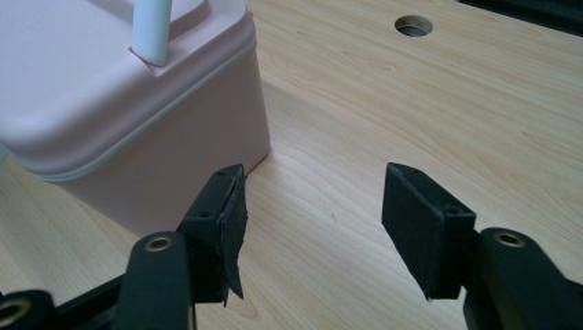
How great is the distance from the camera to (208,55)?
17.5 centimetres

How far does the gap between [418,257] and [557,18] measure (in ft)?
6.310

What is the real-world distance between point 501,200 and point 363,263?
0.451 ft

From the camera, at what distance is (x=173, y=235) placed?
0.069 metres

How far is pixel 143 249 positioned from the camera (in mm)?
65

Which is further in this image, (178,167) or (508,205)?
(508,205)

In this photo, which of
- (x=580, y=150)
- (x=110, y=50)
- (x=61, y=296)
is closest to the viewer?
(x=110, y=50)

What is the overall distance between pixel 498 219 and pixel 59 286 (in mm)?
375

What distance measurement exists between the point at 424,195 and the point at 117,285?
0.076 metres

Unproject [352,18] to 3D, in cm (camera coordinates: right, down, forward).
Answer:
(8.8, -20.8, 42.3)

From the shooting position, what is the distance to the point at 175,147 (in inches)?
7.54

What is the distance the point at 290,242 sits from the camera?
25.6 centimetres

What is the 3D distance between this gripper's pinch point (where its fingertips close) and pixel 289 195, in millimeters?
169

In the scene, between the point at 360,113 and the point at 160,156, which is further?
the point at 360,113

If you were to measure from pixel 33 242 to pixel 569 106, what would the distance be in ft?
1.791

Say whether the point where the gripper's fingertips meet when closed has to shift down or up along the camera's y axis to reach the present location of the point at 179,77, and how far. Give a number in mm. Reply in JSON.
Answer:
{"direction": "up", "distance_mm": 55}

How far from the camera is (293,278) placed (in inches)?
9.47

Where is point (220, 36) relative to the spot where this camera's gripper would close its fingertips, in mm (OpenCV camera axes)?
(-50, -82, 64)

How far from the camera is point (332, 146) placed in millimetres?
306

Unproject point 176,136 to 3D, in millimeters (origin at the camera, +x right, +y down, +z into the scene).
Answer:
(-72, -17, 187)

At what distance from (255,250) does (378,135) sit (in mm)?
169

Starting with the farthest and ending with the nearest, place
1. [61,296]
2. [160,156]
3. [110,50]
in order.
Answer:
[61,296], [160,156], [110,50]

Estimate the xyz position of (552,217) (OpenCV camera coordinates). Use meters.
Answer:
(0.221, 0.045, 0.251)

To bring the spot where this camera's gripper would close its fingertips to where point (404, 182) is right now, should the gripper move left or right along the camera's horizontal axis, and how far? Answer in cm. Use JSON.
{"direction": "right", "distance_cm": 2.4}

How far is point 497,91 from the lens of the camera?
0.331 meters

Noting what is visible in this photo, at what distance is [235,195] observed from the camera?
3.54 inches

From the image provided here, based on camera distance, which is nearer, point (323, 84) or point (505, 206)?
point (505, 206)
